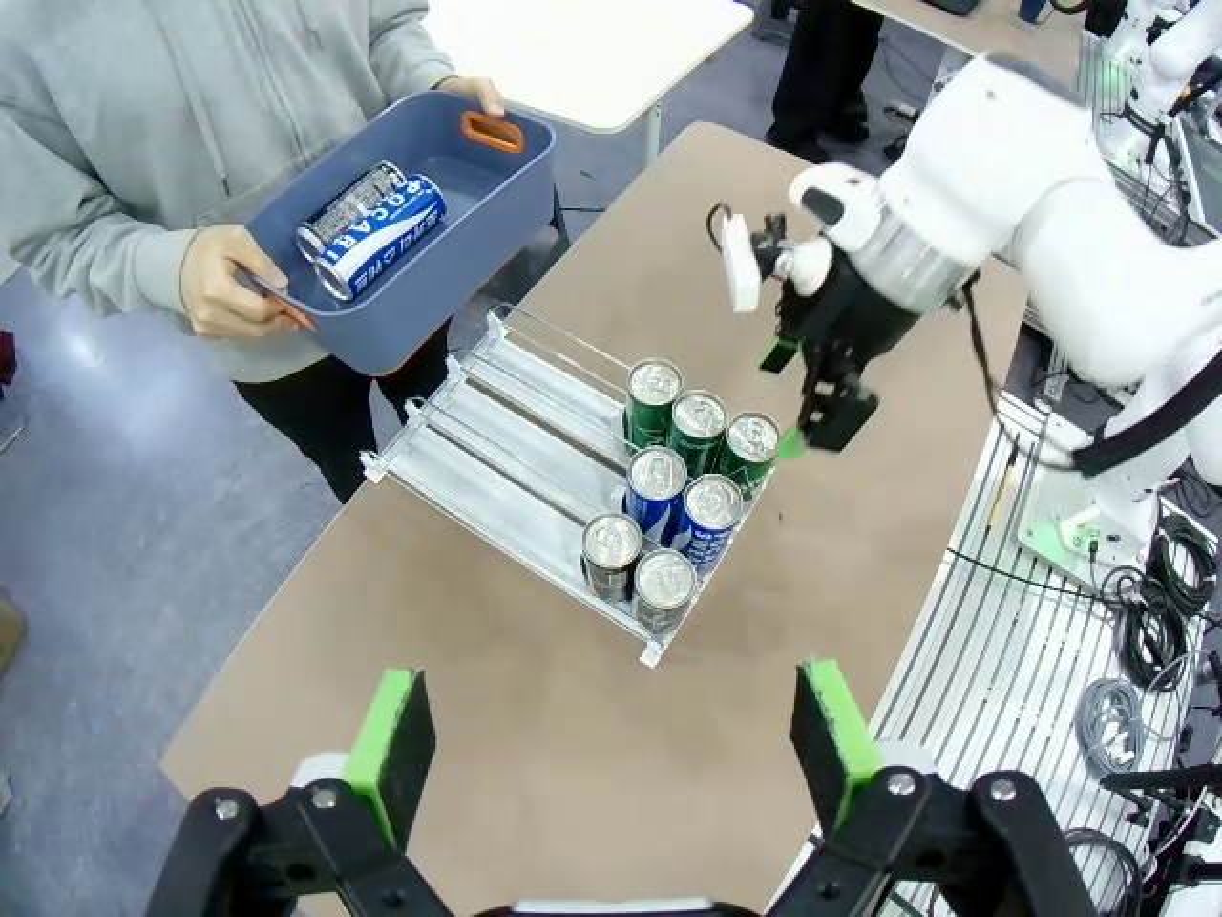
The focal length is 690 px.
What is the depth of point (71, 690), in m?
1.405
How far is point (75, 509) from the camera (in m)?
1.647
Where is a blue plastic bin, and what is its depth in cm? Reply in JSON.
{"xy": [489, 163], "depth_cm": 65.7}
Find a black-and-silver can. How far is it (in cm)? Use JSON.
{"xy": [613, 539], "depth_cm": 58.3}
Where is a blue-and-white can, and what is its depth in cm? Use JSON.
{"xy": [655, 469], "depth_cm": 59.3}
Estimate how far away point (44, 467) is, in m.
1.709
